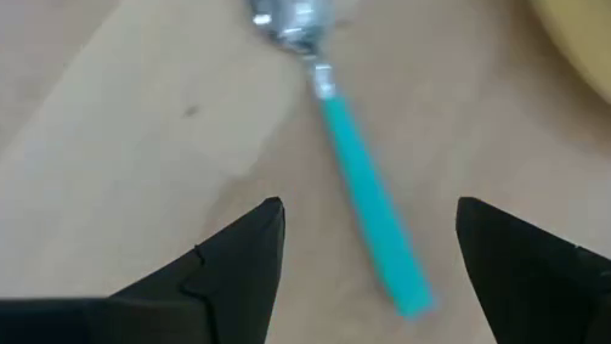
- What's the distance from my viewpoint to the handle at (369,213)?
- around 7.8 inches
